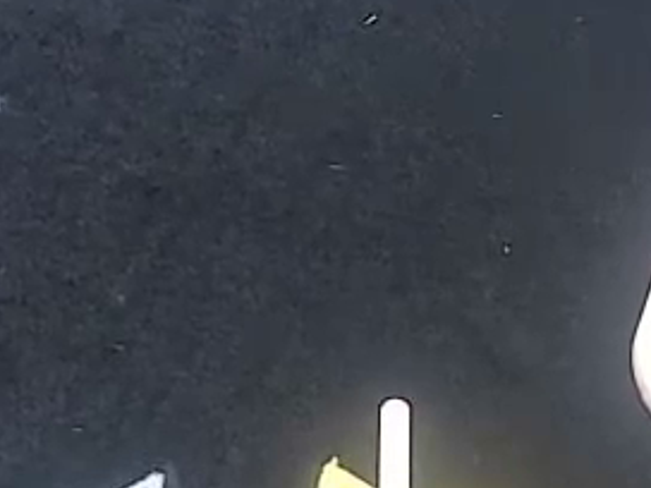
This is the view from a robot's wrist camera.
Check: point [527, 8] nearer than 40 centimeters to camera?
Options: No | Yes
Yes

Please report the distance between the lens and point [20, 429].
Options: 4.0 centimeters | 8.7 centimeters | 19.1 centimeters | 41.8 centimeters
19.1 centimeters

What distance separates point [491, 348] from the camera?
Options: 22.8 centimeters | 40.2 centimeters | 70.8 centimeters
22.8 centimeters

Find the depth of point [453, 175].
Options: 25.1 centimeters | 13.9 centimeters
25.1 centimeters

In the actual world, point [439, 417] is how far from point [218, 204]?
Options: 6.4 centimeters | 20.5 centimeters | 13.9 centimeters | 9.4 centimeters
6.4 centimeters

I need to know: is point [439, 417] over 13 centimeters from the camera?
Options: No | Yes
Yes

